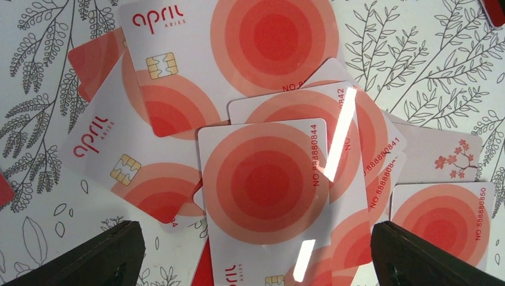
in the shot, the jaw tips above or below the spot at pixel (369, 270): above
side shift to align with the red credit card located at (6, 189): left by 103 millimeters
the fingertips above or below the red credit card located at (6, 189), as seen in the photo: below
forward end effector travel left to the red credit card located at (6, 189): 13 millimeters
